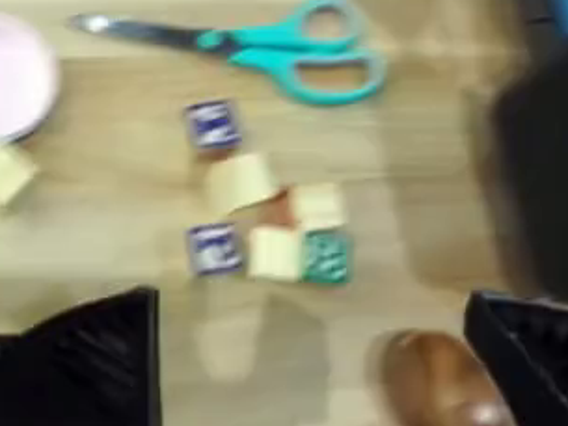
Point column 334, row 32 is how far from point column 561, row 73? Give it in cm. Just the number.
15.4
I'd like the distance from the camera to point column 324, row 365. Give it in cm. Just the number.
43.8
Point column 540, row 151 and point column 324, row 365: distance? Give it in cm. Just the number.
18.4
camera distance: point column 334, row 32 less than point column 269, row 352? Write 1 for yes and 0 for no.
0
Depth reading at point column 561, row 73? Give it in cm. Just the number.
42.3
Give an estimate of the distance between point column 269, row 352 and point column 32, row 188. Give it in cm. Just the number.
18.1
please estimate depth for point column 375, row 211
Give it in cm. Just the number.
48.0
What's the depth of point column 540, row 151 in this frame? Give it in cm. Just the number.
44.8
